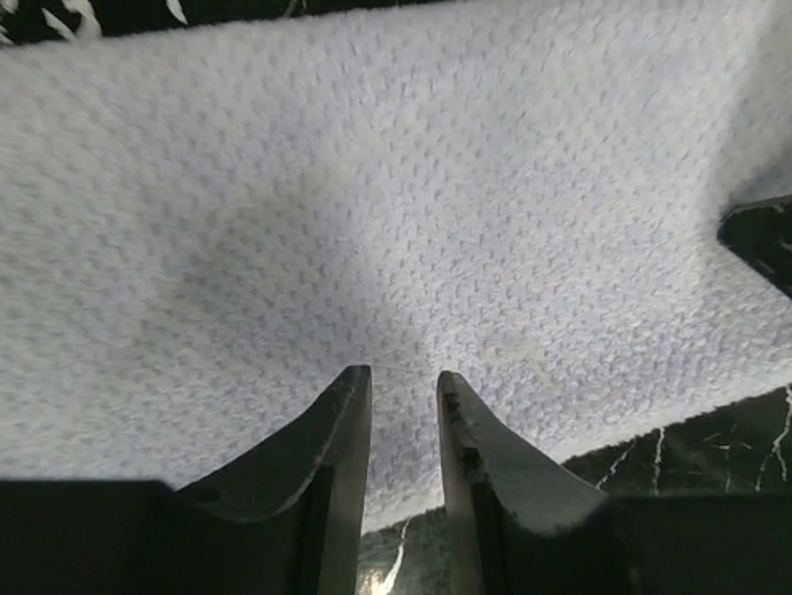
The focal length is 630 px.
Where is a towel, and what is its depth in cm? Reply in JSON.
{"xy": [157, 231], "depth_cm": 13.4}
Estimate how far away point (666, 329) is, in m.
0.183
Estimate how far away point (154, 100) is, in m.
0.126
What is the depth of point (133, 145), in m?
0.127
